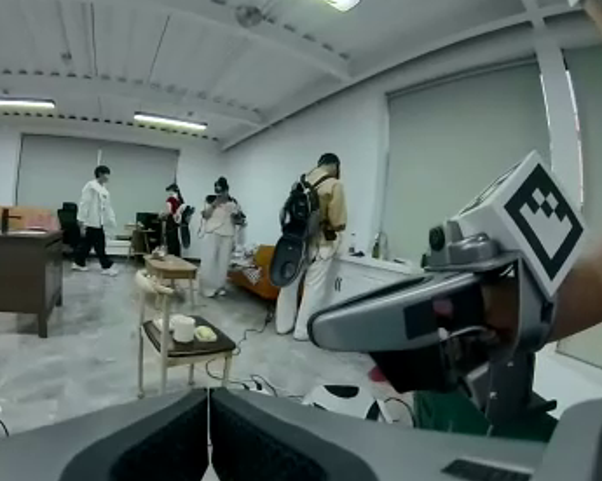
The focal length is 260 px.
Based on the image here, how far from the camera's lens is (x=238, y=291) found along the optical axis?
11.953 ft

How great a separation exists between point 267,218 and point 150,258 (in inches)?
82.58

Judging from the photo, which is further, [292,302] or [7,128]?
[7,128]

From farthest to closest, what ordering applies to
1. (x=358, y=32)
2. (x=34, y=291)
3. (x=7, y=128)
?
(x=7, y=128)
(x=358, y=32)
(x=34, y=291)

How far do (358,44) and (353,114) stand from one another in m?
0.792

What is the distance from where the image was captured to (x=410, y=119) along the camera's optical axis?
2.729 metres

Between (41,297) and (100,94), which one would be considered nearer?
(41,297)

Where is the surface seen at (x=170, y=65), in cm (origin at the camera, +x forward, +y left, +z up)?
(274.9, 148.1, 230.3)

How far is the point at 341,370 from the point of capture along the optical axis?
1886mm

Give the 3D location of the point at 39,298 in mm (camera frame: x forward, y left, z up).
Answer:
(1162, 1724, -390)

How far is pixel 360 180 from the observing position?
3.015 meters

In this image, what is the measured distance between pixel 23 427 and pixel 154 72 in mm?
3962

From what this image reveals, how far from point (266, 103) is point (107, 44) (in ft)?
8.094

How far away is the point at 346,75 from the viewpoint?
2.814 metres

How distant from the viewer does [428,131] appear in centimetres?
258.6

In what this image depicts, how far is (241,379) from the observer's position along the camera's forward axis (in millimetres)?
1477

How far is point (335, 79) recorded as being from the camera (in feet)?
10.041

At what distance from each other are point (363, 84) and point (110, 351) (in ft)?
12.057

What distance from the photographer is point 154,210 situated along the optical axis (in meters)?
4.622

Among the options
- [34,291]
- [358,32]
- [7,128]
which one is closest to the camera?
[34,291]

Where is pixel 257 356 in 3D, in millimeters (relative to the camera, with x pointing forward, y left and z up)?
(1838, 286, -859)

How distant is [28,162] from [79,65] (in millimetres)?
2526

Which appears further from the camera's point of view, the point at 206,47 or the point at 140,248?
the point at 140,248
